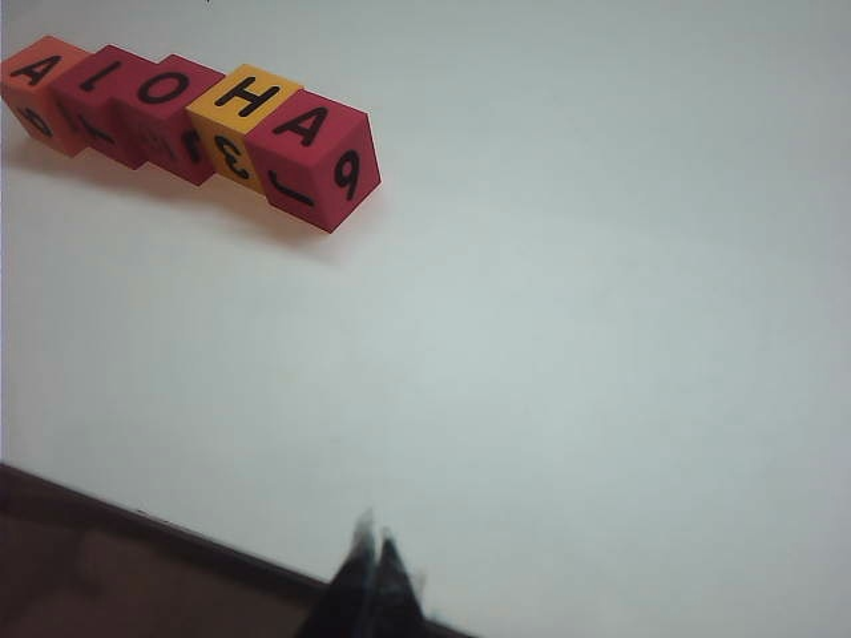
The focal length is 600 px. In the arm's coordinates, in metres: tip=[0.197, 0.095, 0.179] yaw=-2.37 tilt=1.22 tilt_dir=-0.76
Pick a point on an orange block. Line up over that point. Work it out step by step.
Orange block: pixel (33, 67)
Going straight down, the gripper lands: below the image
Gap right in the image ~ -0.268 m
Gap up in the image ~ 0.333 m
Image right, in the arm's axes = (cos(yaw), sin(yaw)) = (cos(-2.37), sin(-2.37)) = (-0.717, -0.697)
Image up, in the arm's axes = (-sin(yaw), cos(yaw)) = (0.697, -0.717)
Move = gap right * image right + gap up * image up = -0.268 * (-0.717, -0.697) + 0.333 * (0.697, -0.717) = (0.424, -0.052) m
New position = tip + move = (0.197, 0.095) + (0.424, -0.052) = (0.621, 0.043) m
Length of the move = sqrt(0.424**2 + (-0.052)**2) = 0.427 m
Lined up already (within 0.02 m)? 0.427 >= 0.02, so no
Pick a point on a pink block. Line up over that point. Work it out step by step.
Pink block: pixel (311, 152)
Going straight down, the gripper lands: below the image
Gap right in the image ~ -0.071 m
Gap up in the image ~ 0.237 m
Image right, in the arm's axes = (cos(yaw), sin(yaw)) = (cos(-2.37), sin(-2.37)) = (-0.717, -0.697)
Image up, in the arm's axes = (-sin(yaw), cos(yaw)) = (0.697, -0.717)
Move = gap right * image right + gap up * image up = -0.071 * (-0.717, -0.697) + 0.237 * (0.697, -0.717) = (0.216, -0.120) m
New position = tip + move = (0.197, 0.095) + (0.216, -0.120) = (0.413, -0.025) m
Length of the move = sqrt(0.216**2 + (-0.120)**2) = 0.247 m
Lined up already (within 0.02 m)? 0.247 >= 0.02, so no
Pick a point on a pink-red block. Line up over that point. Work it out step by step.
Pink-red block: pixel (87, 89)
Going straight down, the gripper lands: below the image
Gap right in the image ~ -0.221 m
Gap up in the image ~ 0.305 m
Image right, in the arm's axes = (cos(yaw), sin(yaw)) = (cos(-2.37), sin(-2.37)) = (-0.717, -0.697)
Image up, in the arm's axes = (-sin(yaw), cos(yaw)) = (0.697, -0.717)
Move = gap right * image right + gap up * image up = -0.221 * (-0.717, -0.697) + 0.305 * (0.697, -0.717) = (0.371, -0.065) m
New position = tip + move = (0.197, 0.095) + (0.371, -0.065) = (0.568, 0.030) m
Length of the move = sqrt(0.371**2 + (-0.065)**2) = 0.377 m
Lined up already (within 0.02 m)? 0.377 >= 0.02, so no
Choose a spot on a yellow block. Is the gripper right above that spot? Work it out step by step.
Yellow block: pixel (253, 92)
Going straight down, the gripper lands: below the image
Gap right in the image ~ -0.114 m
Gap up in the image ~ 0.292 m
Image right, in the arm's axes = (cos(yaw), sin(yaw)) = (cos(-2.37), sin(-2.37)) = (-0.717, -0.697)
Image up, in the arm's axes = (-sin(yaw), cos(yaw)) = (0.697, -0.717)
Move = gap right * image right + gap up * image up = -0.114 * (-0.717, -0.697) + 0.292 * (0.697, -0.717) = (0.285, -0.130) m
New position = tip + move = (0.197, 0.095) + (0.285, -0.130) = (0.482, -0.035) m
Length of the move = sqrt(0.285**2 + (-0.130)**2) = 0.313 m
Lined up (within 0.02 m)? 0.313 >= 0.02, so no
